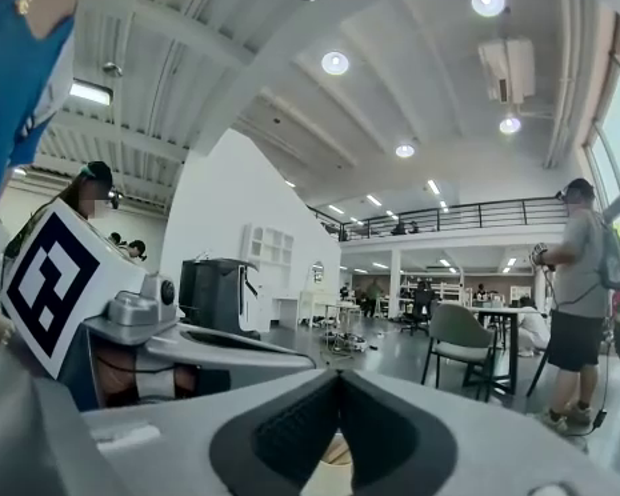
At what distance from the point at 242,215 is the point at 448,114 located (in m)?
6.200

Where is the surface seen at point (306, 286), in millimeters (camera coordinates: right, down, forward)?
(-101, 859, 4514)

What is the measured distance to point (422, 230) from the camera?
20.534ft

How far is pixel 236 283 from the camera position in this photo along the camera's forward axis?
2222 mm

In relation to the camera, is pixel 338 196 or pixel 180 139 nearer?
pixel 180 139

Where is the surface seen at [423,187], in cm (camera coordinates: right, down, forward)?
(448.4, -256.5, 721.4)

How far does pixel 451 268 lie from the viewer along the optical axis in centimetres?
628.8

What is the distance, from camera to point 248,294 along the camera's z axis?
2314 mm

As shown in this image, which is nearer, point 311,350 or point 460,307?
point 460,307

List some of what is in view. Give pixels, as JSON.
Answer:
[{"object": "cup", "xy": [332, 454]}]

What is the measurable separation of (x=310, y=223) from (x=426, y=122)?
481.9 centimetres

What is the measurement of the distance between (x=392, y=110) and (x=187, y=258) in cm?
648.0

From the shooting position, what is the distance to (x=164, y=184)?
12.134 feet

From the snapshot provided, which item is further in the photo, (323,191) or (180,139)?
(323,191)

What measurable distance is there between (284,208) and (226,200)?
1.306 meters

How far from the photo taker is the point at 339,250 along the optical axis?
18.861 ft

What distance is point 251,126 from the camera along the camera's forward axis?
639.7 cm

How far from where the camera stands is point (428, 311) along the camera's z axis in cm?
362.0
